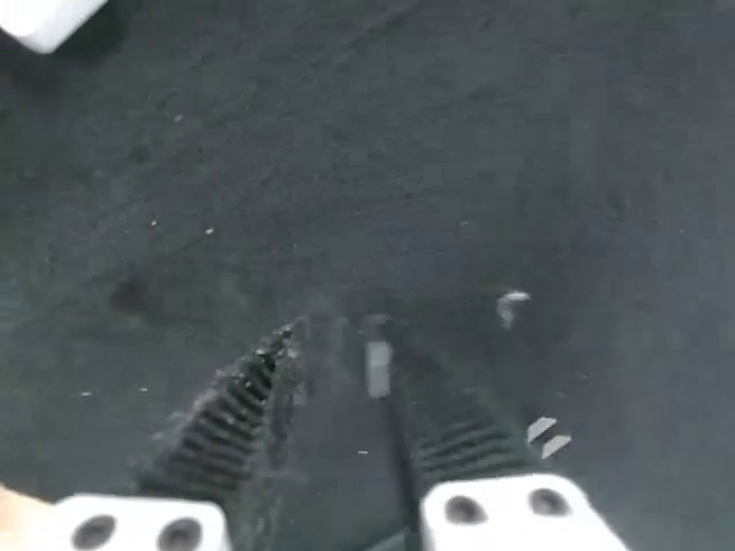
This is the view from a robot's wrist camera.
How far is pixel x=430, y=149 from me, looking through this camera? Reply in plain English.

The depth is 16.9 centimetres.

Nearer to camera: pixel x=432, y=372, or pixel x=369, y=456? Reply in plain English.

Pixel x=432, y=372 is closer.

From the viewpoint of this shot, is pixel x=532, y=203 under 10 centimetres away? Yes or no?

no

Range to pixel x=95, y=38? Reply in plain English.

Its depth is about 13.8 centimetres.

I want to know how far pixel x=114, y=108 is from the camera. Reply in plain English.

Depth: 14.3 centimetres.

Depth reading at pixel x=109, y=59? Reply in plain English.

That's 14.0 centimetres.

